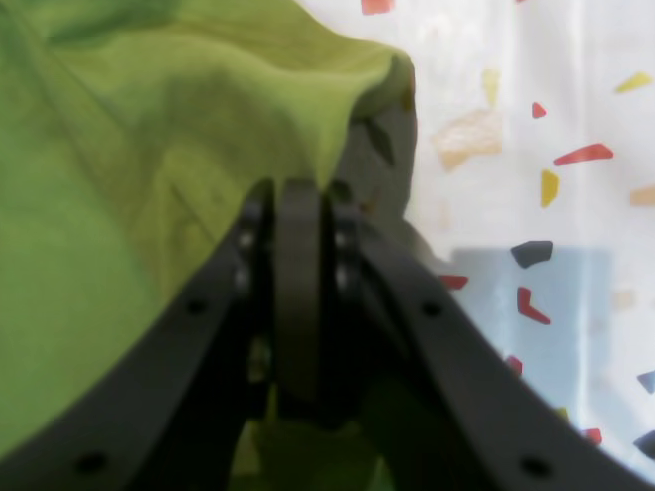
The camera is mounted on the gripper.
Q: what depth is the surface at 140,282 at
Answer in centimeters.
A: I'd estimate 18.2cm.
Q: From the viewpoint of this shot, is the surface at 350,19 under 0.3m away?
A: yes
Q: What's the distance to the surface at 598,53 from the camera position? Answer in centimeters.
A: 14.0cm, roughly.
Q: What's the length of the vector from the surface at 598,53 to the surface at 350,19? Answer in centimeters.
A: Approximately 6.4cm.
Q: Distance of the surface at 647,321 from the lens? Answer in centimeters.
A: It's about 14.6cm away.
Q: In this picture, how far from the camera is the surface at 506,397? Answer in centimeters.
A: It's 6.8cm away.
